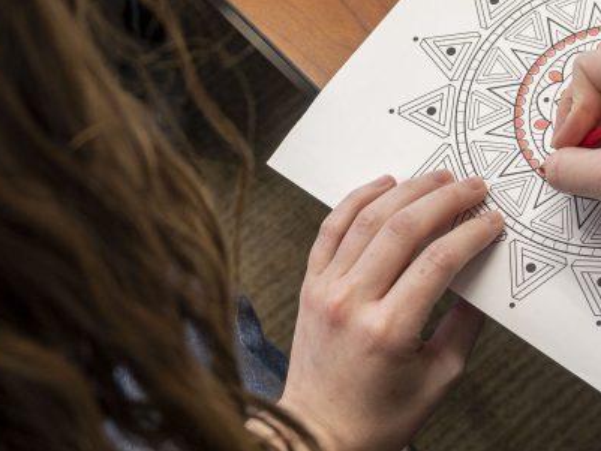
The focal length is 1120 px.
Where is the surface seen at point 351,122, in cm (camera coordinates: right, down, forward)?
(3, -6, 67)

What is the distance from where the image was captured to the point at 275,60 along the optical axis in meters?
0.71

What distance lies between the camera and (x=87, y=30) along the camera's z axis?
1.47 ft

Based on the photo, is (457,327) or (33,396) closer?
(33,396)

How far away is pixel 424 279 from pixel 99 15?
8.8 inches

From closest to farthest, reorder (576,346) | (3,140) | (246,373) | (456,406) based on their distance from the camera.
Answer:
(3,140), (576,346), (246,373), (456,406)

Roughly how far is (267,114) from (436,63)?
68cm

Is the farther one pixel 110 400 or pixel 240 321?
pixel 240 321

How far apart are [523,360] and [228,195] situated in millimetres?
404

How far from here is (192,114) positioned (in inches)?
54.6

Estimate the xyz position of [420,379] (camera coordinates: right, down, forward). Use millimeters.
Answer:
(71, 91, 653)

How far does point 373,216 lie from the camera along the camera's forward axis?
634 millimetres

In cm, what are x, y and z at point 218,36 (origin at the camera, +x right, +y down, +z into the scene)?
(-10, -22, 134)

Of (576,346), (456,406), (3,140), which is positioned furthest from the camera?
(456,406)

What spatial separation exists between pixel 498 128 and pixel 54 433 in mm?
339

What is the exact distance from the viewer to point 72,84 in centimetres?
41

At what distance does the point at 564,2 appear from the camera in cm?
66

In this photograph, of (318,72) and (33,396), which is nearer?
(33,396)

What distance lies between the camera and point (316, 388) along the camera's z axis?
65 centimetres

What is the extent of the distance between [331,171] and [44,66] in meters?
0.29

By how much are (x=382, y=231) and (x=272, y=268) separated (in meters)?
0.68

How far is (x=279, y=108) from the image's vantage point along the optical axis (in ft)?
4.37

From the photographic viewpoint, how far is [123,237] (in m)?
0.44
